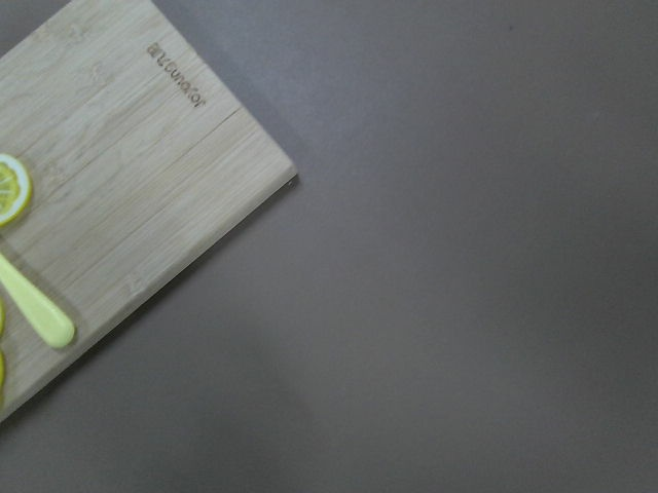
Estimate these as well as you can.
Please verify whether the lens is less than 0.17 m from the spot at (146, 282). no
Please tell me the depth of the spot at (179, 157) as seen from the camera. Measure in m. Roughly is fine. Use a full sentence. The z-distance from the camera to the spot at (179, 157) is 0.36 m.
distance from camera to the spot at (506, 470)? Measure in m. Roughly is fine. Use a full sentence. The spot at (506, 470) lies at roughly 0.32 m from the camera.
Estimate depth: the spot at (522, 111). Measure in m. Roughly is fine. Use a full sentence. The distance between the lens and the spot at (522, 111) is 0.36 m.
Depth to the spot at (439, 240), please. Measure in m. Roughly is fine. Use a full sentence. The spot at (439, 240) is at a depth of 0.35 m.
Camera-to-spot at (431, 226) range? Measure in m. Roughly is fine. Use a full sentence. From the viewpoint of this photo, the spot at (431, 226) is 0.35 m away.
